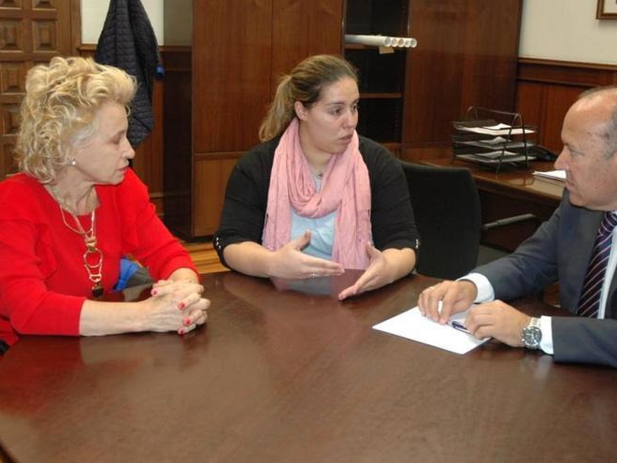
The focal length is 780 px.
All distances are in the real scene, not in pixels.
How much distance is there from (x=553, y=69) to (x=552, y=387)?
484 cm

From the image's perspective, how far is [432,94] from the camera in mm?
5769

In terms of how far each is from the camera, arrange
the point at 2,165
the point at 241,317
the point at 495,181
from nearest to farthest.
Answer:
the point at 241,317 → the point at 495,181 → the point at 2,165

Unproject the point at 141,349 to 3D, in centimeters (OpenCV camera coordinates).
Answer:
(-34, 24, 159)

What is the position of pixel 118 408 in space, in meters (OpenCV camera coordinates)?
(-0.32, 0.30, 1.33)

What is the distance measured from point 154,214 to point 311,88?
67 cm

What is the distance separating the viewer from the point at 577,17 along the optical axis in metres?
5.61

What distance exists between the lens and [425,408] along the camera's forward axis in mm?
1345

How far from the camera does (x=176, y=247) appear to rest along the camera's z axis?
6.96 ft

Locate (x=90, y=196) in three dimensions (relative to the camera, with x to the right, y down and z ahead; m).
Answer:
(-0.56, -0.09, 2.01)

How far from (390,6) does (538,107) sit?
1.41 meters

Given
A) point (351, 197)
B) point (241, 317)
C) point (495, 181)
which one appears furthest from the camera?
point (495, 181)

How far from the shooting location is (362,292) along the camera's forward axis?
6.46 feet

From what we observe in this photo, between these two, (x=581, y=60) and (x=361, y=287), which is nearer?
(x=361, y=287)

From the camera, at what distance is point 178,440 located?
1227 mm

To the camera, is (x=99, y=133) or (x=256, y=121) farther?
(x=256, y=121)

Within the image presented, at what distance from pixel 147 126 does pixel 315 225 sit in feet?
7.99

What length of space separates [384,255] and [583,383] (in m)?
0.74

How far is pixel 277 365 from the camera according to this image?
151cm

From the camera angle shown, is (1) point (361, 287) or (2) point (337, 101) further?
(2) point (337, 101)

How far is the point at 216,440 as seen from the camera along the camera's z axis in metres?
1.23

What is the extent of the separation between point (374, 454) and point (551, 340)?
561 millimetres

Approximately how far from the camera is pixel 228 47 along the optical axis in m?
4.83
